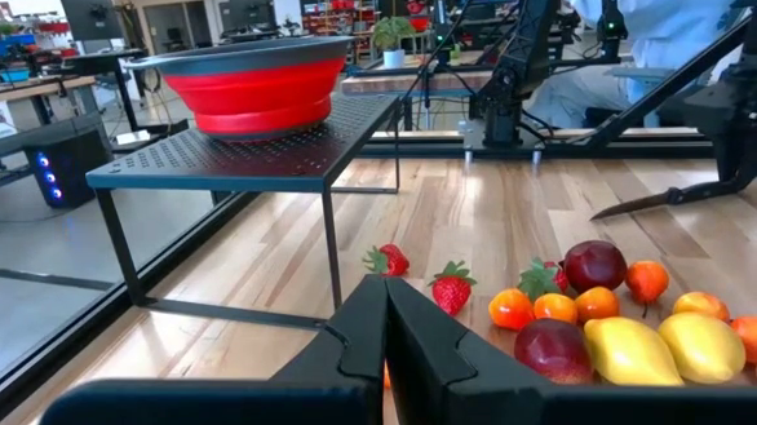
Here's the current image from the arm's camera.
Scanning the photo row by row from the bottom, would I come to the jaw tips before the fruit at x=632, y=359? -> no
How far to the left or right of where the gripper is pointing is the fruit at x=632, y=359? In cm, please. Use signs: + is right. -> +17.3
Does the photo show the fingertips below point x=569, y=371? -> no
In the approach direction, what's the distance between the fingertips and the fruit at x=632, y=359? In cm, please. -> 12.5
